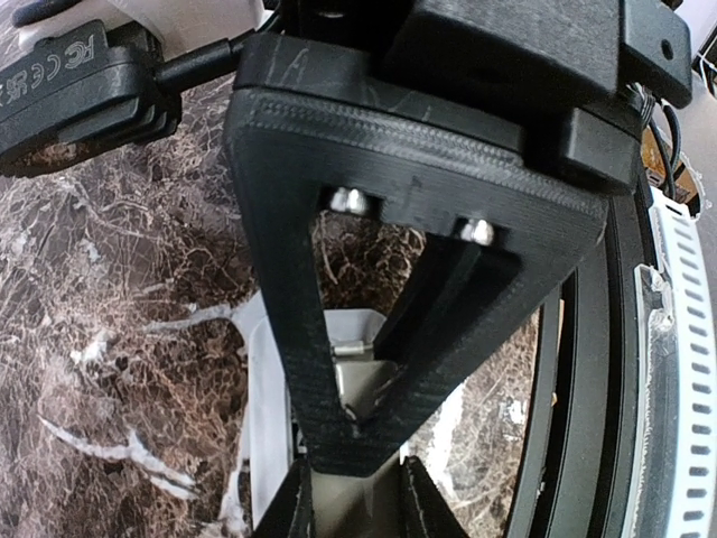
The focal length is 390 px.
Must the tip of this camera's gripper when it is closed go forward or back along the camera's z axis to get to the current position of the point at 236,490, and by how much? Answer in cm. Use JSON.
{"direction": "forward", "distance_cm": 1.8}

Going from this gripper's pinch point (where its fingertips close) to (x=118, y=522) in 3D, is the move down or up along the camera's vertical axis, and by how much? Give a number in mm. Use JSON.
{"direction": "down", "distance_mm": 35}

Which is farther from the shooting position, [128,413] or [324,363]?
[128,413]

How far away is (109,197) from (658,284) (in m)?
0.278

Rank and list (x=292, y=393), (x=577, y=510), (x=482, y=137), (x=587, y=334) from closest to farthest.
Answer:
(x=482, y=137) → (x=292, y=393) → (x=577, y=510) → (x=587, y=334)

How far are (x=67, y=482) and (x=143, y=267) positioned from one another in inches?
3.68

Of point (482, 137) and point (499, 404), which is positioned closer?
point (482, 137)

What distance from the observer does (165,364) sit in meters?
0.128

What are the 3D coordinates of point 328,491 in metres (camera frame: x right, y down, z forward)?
(-0.005, 0.050, 0.077)

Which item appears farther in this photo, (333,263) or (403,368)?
(333,263)

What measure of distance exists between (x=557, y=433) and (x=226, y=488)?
12.5cm

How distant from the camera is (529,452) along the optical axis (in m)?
0.123

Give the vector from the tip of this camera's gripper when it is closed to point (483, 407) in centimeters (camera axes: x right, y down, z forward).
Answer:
(4.7, -0.4, 3.7)

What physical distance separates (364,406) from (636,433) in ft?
0.438

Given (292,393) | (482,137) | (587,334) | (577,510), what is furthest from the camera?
(587,334)

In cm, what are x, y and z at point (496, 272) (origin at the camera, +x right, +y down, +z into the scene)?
(2.6, 0.0, 6.5)

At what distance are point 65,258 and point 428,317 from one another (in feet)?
0.525

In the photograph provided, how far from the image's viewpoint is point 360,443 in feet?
0.253

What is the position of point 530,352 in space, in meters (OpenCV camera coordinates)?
(0.073, 0.033, 0.141)

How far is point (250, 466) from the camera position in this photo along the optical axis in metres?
0.109

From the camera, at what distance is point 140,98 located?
6.5cm

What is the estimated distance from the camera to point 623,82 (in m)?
0.039

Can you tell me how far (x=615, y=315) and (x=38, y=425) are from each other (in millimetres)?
256

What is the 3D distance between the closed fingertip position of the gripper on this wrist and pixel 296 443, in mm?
21

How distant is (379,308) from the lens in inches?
5.68

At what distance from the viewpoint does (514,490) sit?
0.116 m

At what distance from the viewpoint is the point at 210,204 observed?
0.161 m
